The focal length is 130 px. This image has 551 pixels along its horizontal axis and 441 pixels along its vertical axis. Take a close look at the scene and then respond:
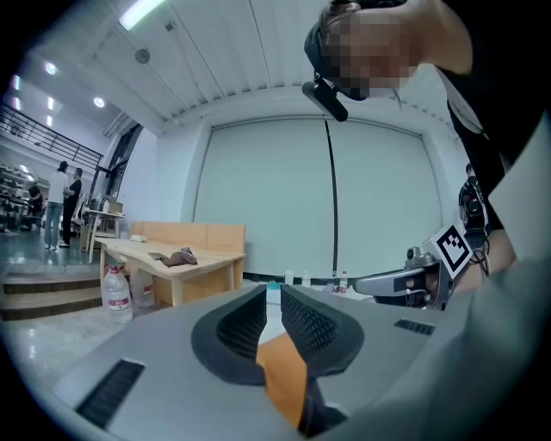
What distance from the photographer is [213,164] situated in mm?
1633

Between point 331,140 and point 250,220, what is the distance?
1415 millimetres

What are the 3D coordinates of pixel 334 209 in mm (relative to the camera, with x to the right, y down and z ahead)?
(632, -119, 1314)

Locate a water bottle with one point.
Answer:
(116, 294)

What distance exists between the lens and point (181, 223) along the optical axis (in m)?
1.288

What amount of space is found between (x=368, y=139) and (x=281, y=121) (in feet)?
4.044

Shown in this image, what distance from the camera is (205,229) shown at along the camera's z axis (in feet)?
4.062

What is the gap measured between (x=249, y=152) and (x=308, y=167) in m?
0.798

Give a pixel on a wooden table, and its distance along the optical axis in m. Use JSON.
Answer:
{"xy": [182, 270], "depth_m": 0.414}

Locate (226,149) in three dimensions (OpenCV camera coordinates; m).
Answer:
(-0.685, -1.013, 1.642)

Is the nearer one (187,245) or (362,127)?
(187,245)

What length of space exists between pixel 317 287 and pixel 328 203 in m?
0.886

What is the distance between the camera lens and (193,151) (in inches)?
57.91

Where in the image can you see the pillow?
[284, 380]

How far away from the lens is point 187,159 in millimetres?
1464

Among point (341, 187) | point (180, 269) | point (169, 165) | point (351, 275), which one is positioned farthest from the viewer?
point (169, 165)

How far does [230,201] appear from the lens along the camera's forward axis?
4.946ft

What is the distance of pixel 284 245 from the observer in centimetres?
133.8

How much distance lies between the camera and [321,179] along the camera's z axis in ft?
4.531
